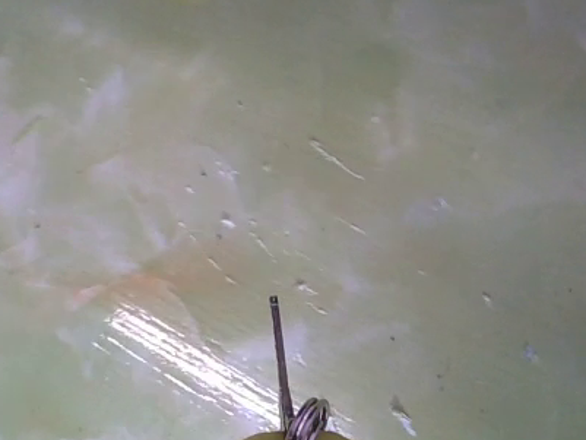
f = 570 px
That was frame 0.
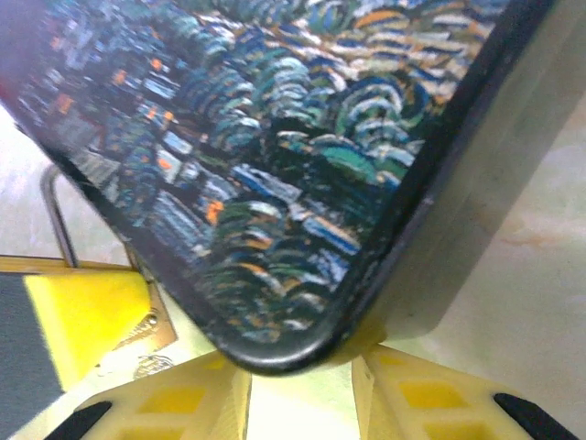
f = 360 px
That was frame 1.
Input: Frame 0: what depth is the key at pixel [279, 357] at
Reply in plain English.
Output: It's about 14.3 centimeters away.
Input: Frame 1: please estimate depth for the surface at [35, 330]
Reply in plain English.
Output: Depth: 9.8 centimeters.
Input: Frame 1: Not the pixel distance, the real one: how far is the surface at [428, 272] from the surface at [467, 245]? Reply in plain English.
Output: About 1.5 centimeters, straight-line.
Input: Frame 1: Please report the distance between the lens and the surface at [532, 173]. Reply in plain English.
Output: Around 11.1 centimeters.
